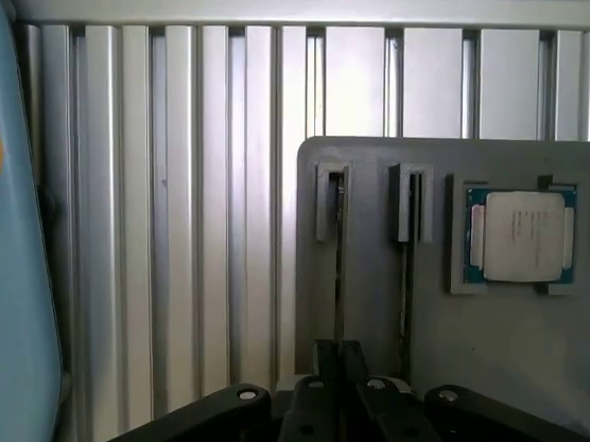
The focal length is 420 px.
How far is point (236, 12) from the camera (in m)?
0.210
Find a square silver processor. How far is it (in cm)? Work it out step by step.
Pixel: (521, 244)
Opposite edges: (473, 235), (572, 238)
Span in pixels = √((572 − 473)² + (238 − 235)²) = 99 px
Physical span ≈ 4.8 cm
Distance = focal length × physical span / span in pixels = 420 × 4.8 / 99 = 20.4 cm
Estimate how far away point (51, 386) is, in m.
0.184
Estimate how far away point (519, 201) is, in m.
0.193
